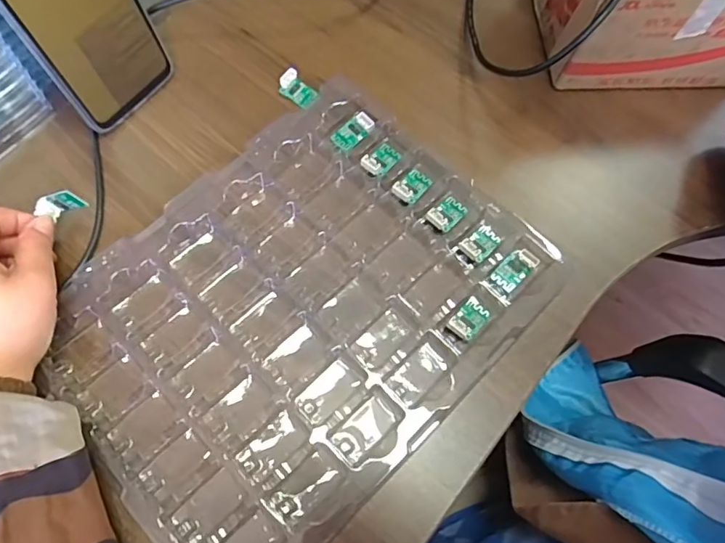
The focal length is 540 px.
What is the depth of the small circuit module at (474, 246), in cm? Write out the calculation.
Edges: (463, 261), (495, 231)
Actual size ≈ 2.9 cm
Size in the image = √((495 − 463)² + (261 − 231)²) = 44 px
Depth = focal length × actual size ÷ size in the image = 540 × 2.9 ÷ 44 = 35.6 cm
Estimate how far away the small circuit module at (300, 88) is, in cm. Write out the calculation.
Edges: (282, 74), (311, 104)
Actual size ≈ 3.1 cm
Size in the image = √((311 − 282)² + (104 − 74)²) = 42 px
Depth = focal length × actual size ÷ size in the image = 540 × 3.1 ÷ 42 = 39.9 cm
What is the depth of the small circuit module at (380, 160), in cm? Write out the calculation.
Edges: (364, 171), (395, 147)
Actual size ≈ 2.6 cm
Size in the image = √((395 − 364)² + (171 − 147)²) = 39 px
Depth = focal length × actual size ÷ size in the image = 540 × 2.6 ÷ 39 = 36.0 cm
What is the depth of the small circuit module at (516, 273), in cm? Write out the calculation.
Edges: (493, 290), (531, 253)
Actual size ≈ 3.3 cm
Size in the image = √((531 − 493)² + (290 − 253)²) = 53 px
Depth = focal length × actual size ÷ size in the image = 540 × 3.3 ÷ 53 = 33.6 cm
